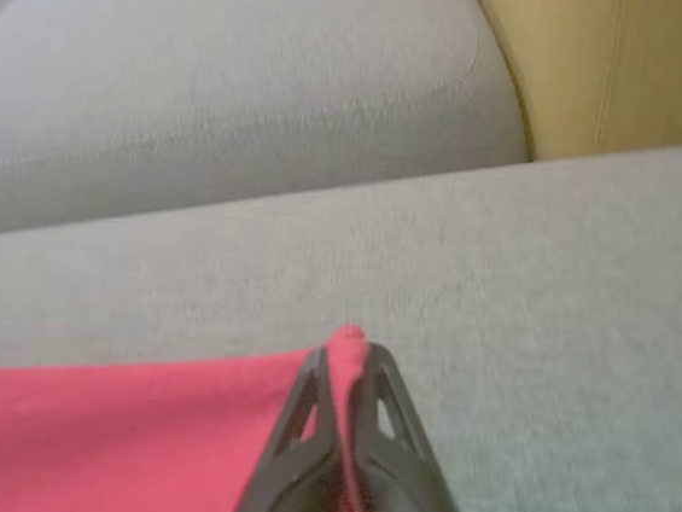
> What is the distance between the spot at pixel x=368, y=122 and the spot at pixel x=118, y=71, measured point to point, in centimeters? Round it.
21 cm
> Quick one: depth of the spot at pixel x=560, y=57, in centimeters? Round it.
40 cm
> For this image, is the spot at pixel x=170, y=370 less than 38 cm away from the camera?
Yes
